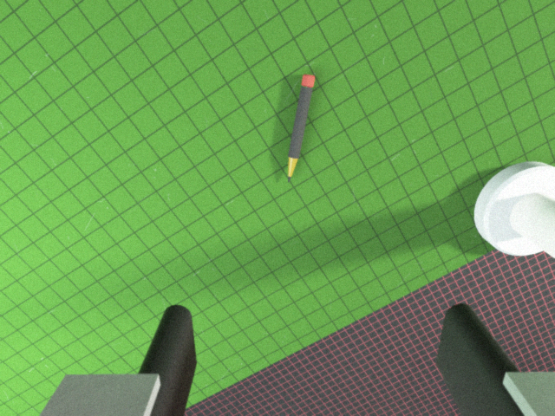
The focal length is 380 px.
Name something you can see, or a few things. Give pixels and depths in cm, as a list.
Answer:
- pen [300,121]: 32.7 cm

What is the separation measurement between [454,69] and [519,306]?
128.9 cm

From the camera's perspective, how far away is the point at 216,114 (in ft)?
1.090

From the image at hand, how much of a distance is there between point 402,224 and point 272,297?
15.2cm

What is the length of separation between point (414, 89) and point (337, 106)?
2.62 inches

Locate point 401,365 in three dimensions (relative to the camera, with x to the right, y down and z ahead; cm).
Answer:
(45.3, 57.3, 139.9)

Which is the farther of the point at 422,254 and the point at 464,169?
the point at 422,254

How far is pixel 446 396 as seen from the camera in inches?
57.61

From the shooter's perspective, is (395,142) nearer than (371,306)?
Yes

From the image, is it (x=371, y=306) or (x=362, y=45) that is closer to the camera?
(x=362, y=45)

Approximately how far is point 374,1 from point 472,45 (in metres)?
0.091

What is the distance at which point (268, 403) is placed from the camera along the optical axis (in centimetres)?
144.3

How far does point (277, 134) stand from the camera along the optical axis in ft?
1.117

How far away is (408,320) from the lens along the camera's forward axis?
1.327 metres

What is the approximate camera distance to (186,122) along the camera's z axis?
334 mm

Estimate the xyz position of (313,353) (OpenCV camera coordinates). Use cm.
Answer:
(12.8, 51.5, 136.4)

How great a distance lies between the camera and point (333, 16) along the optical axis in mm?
308

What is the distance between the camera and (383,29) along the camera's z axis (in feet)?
1.025
